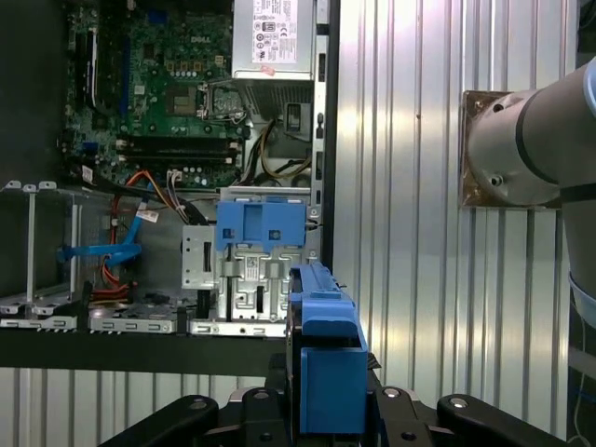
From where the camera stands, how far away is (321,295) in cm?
13.3

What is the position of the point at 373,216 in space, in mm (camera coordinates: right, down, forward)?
(108, -16, 514)

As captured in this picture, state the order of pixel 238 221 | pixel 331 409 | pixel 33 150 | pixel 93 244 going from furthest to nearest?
pixel 33 150 → pixel 93 244 → pixel 238 221 → pixel 331 409

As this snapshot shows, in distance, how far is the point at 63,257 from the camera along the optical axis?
0.31 meters

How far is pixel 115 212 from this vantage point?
43.8cm

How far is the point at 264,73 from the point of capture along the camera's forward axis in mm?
352

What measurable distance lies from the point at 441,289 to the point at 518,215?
5.83 inches

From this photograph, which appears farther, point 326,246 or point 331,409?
point 326,246

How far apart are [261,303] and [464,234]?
319mm

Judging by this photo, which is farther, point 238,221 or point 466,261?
point 466,261

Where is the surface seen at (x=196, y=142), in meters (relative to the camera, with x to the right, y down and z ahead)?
(-0.131, -0.114, 0.490)

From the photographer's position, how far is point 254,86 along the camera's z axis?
0.37 metres

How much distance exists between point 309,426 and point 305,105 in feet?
0.99

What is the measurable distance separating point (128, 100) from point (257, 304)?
340mm

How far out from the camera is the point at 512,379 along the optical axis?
514 millimetres

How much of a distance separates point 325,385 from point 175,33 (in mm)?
521

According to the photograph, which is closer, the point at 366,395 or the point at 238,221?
the point at 366,395

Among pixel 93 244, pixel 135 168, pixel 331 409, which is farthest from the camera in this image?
pixel 135 168

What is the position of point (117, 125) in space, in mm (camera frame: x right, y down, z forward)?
(-240, -138, 495)

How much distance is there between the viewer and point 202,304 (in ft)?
1.21

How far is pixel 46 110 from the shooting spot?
1.487 ft

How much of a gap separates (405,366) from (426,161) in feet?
0.94

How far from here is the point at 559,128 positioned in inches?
13.75
